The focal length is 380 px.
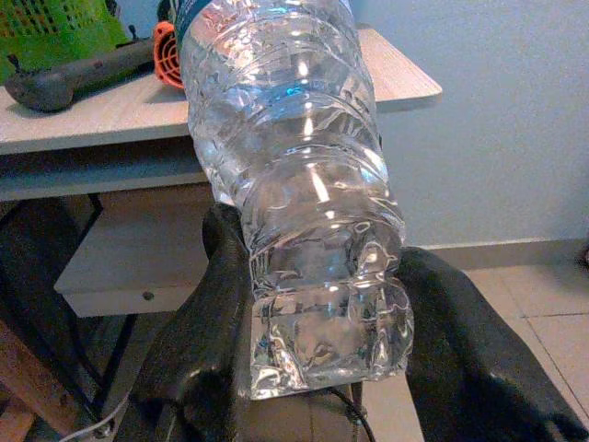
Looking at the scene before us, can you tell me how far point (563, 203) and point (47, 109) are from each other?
110.5cm

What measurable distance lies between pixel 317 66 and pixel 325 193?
4.4cm

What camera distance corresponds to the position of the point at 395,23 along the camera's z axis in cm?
70.2

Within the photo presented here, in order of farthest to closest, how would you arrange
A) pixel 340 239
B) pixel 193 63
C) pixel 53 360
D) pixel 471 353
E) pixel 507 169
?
pixel 507 169, pixel 53 360, pixel 193 63, pixel 340 239, pixel 471 353

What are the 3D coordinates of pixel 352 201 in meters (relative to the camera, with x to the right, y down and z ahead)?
(0.013, -0.005, 0.091)

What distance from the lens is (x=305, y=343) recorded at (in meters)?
0.092

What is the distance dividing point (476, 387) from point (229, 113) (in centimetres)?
9.0

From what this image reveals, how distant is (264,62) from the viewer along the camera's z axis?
4.30 inches

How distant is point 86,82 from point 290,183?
0.418 m

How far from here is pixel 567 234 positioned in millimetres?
1018

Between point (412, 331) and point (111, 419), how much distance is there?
95.7cm

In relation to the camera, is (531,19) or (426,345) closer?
(426,345)

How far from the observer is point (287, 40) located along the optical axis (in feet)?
0.365

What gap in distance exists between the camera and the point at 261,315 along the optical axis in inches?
3.65

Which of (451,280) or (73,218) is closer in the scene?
(451,280)

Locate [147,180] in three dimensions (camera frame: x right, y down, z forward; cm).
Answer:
(-16.0, -4.5, 39.7)

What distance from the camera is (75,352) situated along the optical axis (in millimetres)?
753

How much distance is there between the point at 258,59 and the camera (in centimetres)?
11.0

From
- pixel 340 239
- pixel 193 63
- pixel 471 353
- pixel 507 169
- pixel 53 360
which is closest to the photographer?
pixel 471 353

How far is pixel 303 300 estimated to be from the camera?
3.59 inches

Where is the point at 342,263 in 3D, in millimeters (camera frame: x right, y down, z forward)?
(11, 10, 89)
